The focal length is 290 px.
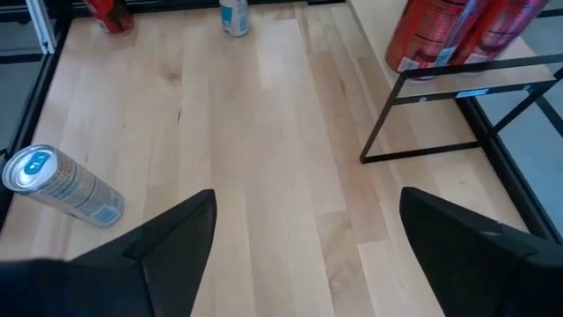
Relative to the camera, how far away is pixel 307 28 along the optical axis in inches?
23.41

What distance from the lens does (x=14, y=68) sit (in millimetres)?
523

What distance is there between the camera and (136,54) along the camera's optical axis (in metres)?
0.550

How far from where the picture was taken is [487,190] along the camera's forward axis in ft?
1.376

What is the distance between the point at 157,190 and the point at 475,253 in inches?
16.18

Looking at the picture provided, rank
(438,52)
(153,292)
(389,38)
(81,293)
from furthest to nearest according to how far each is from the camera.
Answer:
(389,38) > (438,52) > (153,292) > (81,293)

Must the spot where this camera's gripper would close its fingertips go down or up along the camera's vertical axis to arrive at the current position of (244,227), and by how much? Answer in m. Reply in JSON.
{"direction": "down", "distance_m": 0.075}

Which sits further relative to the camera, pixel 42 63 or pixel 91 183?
pixel 42 63

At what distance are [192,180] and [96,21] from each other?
44.7 centimetres

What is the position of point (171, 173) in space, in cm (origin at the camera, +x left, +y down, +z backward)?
(16.1, 2.3, -42.6)

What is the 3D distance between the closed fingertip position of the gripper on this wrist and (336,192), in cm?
31.6

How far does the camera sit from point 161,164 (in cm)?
43.4

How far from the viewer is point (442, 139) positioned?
0.463m

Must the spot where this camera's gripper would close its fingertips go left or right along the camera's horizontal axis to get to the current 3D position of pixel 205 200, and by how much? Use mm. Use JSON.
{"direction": "left", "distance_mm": 35}

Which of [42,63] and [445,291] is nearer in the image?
[445,291]

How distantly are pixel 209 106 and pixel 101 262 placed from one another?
0.455 m

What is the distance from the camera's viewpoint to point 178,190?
0.413 m

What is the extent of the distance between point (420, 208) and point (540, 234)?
1.390ft

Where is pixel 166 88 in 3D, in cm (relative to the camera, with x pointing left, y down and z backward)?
(20.2, -12.4, -50.8)

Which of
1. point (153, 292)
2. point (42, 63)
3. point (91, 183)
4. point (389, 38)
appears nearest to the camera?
point (153, 292)

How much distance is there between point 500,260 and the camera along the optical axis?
0.064 m

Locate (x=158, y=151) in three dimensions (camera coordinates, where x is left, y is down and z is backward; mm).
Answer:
(189, -11, -444)

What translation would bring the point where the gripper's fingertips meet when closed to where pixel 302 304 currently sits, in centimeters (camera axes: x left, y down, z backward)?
(-1.6, 15.8, -23.5)

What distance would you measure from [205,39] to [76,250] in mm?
429

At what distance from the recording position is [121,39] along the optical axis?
1.873 ft

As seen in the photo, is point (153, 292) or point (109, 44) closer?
point (153, 292)

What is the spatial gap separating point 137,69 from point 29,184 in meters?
0.324
